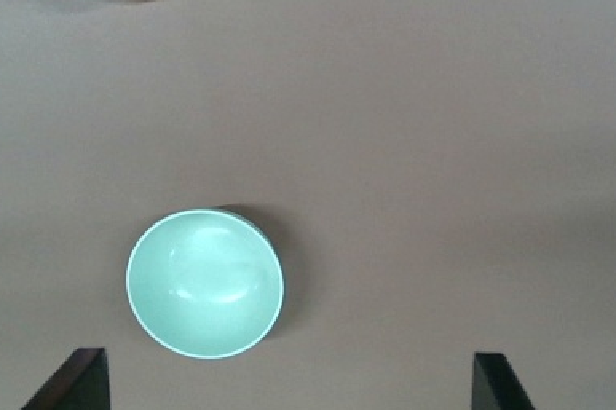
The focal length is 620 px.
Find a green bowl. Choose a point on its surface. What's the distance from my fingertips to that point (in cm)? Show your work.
Where the fingertips would meet: pixel (296, 366), depth ≈ 16.4 cm
Green bowl: pixel (203, 267), depth ≈ 57.8 cm
Forward = object depth - fingertip depth = 57.8 - 16.4 = 41.4 cm
Right of the fingertips ≈ -11.5 cm
Down from the fingertips ≈ 5.8 cm
Distance = √(forward² + right² + down²) = √(41.4² + (-11.5)² + 5.8²) = 43.4 cm
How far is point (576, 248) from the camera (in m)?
0.574
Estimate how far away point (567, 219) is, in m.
0.569
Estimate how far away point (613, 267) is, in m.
0.576
